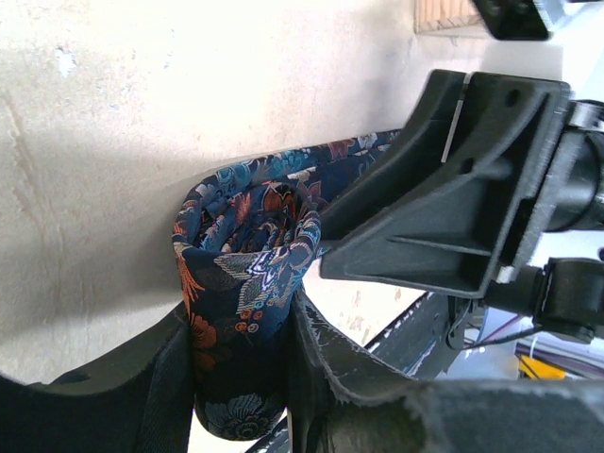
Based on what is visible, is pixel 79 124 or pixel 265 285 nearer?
pixel 265 285

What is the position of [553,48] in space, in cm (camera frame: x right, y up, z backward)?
(11.9, 8.5, -20.2)

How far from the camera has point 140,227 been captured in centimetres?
16.7

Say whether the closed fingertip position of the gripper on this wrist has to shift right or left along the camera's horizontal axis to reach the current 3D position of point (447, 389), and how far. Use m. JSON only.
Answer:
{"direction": "right", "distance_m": 0.031}

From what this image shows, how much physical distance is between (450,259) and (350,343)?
13.2 centimetres

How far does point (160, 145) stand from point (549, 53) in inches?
7.42

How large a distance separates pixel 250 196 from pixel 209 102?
4.9 centimetres

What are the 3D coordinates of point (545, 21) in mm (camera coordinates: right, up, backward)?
(110, 93, -192)

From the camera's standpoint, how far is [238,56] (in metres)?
0.192

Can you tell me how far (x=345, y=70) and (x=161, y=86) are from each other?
135mm

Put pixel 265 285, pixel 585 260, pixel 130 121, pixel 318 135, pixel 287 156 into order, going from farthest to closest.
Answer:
pixel 585 260 → pixel 318 135 → pixel 287 156 → pixel 130 121 → pixel 265 285

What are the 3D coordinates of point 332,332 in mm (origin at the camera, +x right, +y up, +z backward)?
(8, -27, -104)

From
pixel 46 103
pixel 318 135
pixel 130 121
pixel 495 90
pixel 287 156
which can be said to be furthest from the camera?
pixel 318 135

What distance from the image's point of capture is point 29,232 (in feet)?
0.439

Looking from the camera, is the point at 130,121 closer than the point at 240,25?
Yes

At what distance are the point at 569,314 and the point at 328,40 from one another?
39.1 centimetres

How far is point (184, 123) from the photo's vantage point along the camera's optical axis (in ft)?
0.575

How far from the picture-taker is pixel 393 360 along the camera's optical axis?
15.03 inches

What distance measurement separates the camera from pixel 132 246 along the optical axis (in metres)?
0.166

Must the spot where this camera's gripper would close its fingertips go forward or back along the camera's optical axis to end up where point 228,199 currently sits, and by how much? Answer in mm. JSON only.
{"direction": "forward", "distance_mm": 27}

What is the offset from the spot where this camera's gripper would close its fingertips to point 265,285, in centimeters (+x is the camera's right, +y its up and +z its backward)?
(0.9, 1.1, 3.9)

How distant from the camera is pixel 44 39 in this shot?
0.421ft

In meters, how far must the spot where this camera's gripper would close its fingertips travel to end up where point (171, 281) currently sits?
0.055

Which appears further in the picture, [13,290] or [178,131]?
[178,131]

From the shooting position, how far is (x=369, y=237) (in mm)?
195

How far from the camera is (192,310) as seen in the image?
0.357 ft

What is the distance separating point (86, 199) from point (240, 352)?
86 mm
